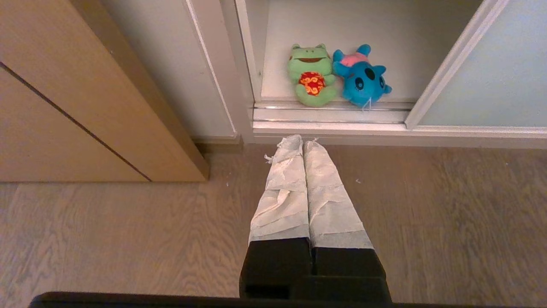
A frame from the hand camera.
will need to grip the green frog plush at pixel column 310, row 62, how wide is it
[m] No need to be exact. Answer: 0.11
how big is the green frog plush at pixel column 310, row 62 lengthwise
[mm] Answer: 166
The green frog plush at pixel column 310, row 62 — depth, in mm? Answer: 737
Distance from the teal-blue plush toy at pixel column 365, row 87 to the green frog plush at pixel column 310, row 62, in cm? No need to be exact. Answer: 16
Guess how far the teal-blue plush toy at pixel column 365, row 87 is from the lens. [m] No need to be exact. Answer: 0.69
